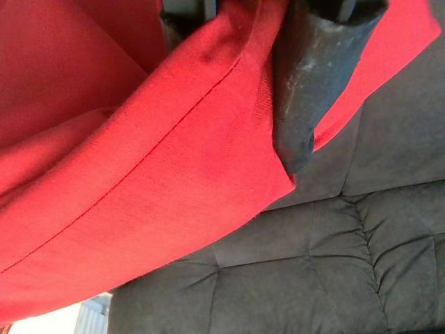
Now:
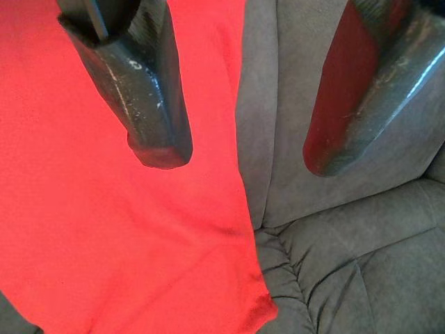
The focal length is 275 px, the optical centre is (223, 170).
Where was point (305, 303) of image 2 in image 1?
[372, 264]
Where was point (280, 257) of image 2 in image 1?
[354, 223]
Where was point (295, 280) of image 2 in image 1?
[366, 245]
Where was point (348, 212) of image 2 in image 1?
[432, 191]
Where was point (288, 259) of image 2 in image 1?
[362, 226]
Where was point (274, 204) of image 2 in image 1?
[354, 179]
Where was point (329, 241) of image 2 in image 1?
[406, 216]
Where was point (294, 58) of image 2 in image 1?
hidden
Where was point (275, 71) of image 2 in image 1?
hidden
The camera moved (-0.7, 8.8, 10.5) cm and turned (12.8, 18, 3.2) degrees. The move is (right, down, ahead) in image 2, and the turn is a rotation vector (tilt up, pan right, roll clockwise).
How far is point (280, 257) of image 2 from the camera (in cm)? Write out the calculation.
In image 1: (354, 223)
Lens distortion: small
Without the rotation = (354, 223) rotated by (-12.8, -18, -3.2) degrees = (268, 278)
Disparity in y = 278 − 257 = 21 px
Pixels from centre = 278 − 170 = 108 px
Depth = (focal length × move down − pixels from centre × move ahead) ÷ disparity = (275 × 8.8 − 108 × 10.5) ÷ 21 = (2420 − 1134) ÷ 21 = 1286 ÷ 21 = 61.2 cm
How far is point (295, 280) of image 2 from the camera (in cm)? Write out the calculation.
In image 1: (366, 245)
Lens distortion: small
Without the rotation = (366, 245) rotated by (-12.8, -18, -3.2) degrees = (281, 298)
Disparity in y = 298 − 280 = 18 px
Pixels from centre = 298 − 170 = 128 px
Depth = (focal length × move down − pixels from centre × move ahead) ÷ disparity = (275 × 8.8 − 128 × 10.5) ÷ 18 = (2420 − 1344) ÷ 18 = 1076 ÷ 18 = 59.8 cm
